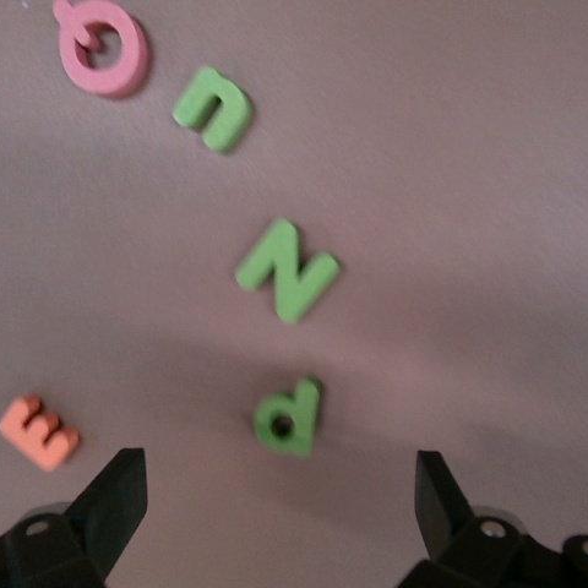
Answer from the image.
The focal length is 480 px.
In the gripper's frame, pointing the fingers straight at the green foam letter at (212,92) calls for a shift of 2.6 cm left and 13.7 cm up.
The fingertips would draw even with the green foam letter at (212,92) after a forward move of 2.3 cm.
